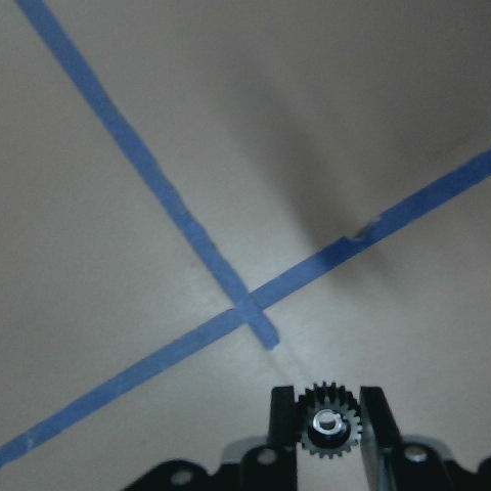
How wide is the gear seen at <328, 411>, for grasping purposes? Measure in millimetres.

roughly 18 millimetres

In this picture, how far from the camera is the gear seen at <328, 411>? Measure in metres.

It's 0.149 metres away.

